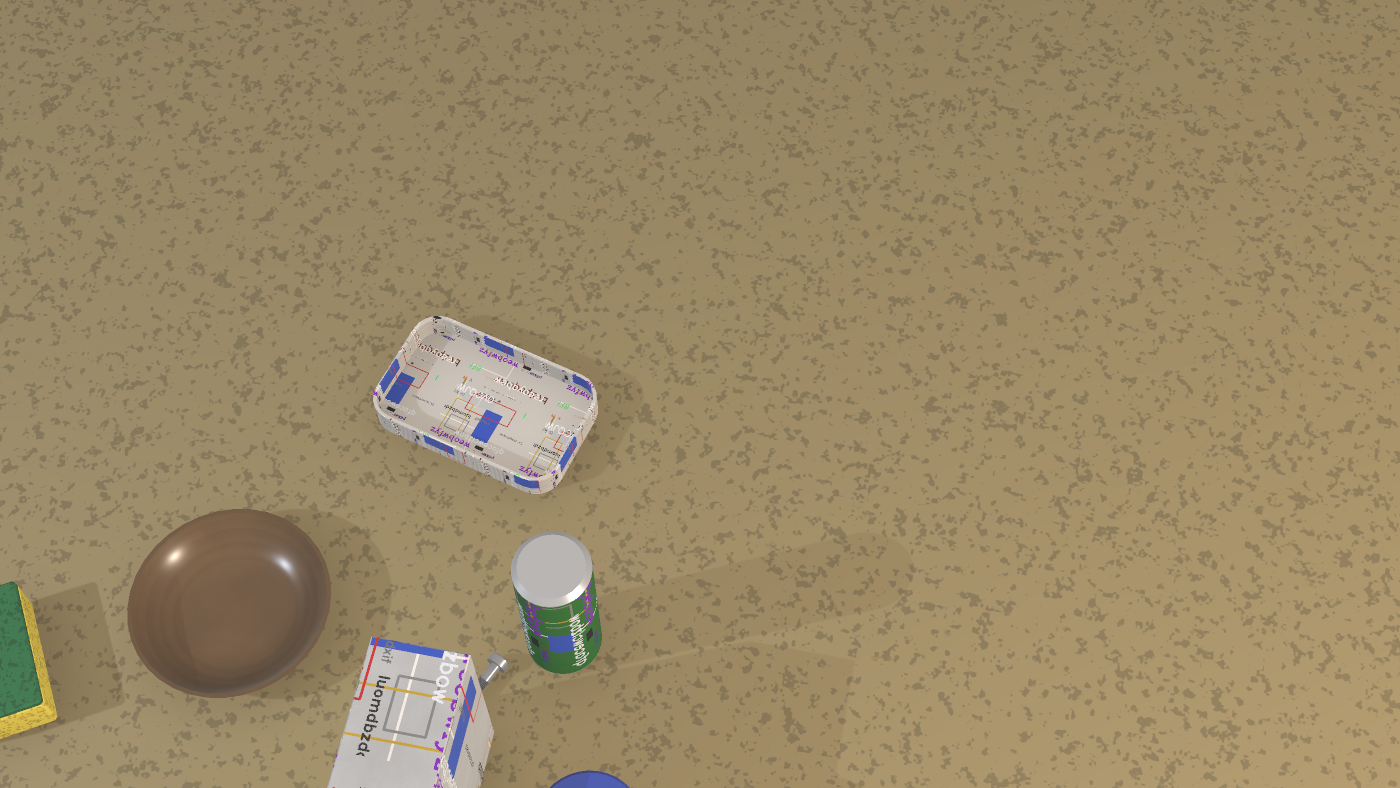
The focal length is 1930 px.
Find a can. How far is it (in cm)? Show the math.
Location: (557, 601)
Edges: (519, 610), (596, 595)
Apparent size = √((596 - 519)² + (610 - 595)²) = 78 px
Real size ≈ 5.1 cm
Distance = focal length × real size / apparent size = 1930 × 5.1 / 78 = 126.2 cm
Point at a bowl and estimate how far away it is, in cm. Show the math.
Location: (229, 603)
Edges: (136, 649), (322, 556)
Apparent size = √((322 - 136)² + (649 - 556)²) = 208 px
Real size ≈ 14.2 cm
Distance = focal length × real size / apparent size = 1930 × 14.2 / 208 = 131.8 cm
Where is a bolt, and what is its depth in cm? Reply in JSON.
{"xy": [493, 669], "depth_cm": 134.8}
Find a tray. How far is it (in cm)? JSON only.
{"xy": [486, 404], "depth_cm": 145.5}
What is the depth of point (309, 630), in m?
1.357
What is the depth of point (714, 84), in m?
1.599
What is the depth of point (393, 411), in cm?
145.3
